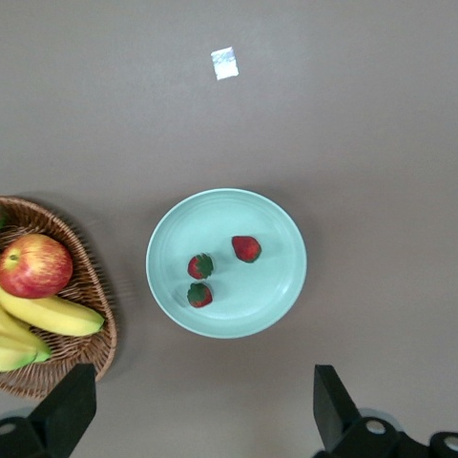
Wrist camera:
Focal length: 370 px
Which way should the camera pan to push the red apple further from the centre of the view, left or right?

Right.

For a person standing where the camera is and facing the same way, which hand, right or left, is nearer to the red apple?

Left.

